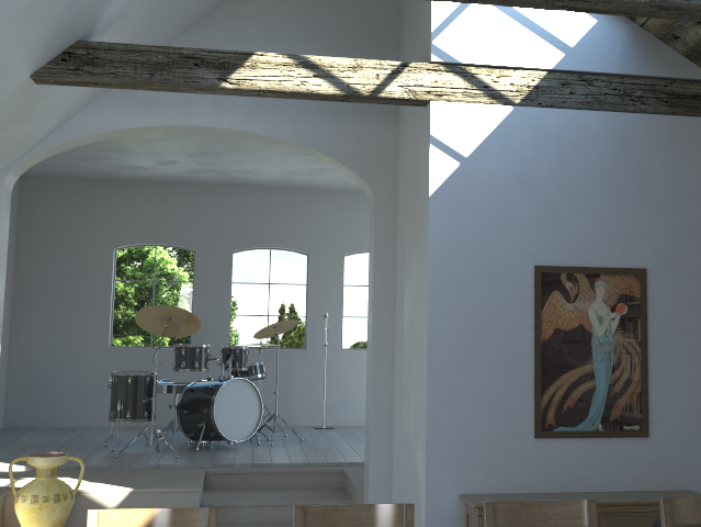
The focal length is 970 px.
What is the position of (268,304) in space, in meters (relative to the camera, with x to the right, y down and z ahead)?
(-1.01, 0.50, 12.28)

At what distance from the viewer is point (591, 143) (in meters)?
6.06

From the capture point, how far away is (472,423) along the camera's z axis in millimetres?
5857

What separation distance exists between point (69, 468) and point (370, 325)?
3111mm

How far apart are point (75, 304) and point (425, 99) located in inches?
283

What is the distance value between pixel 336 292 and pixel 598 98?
259 inches

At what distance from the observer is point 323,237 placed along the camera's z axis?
12311 millimetres

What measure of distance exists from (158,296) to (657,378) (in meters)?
7.48

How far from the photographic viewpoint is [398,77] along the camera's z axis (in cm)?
596

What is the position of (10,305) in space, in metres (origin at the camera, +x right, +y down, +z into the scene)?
(-3.96, 0.48, 11.82)

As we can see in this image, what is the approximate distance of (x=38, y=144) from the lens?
6944mm

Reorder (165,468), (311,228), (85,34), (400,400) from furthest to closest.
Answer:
(311,228) → (165,468) → (400,400) → (85,34)

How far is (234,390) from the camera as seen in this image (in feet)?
32.2

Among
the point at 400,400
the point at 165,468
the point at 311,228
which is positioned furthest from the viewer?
the point at 311,228

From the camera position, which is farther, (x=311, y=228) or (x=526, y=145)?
(x=311, y=228)

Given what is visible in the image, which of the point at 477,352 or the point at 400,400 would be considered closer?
the point at 477,352

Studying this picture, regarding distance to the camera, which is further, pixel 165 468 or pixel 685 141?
pixel 165 468

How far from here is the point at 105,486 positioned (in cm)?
764

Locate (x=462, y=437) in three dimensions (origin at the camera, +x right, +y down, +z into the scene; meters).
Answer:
(0.67, 1.04, 5.85)

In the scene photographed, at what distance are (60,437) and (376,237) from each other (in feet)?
17.2

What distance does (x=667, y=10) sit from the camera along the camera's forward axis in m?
4.17

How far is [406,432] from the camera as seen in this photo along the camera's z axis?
6.51m

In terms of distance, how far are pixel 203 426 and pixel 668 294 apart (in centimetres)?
514
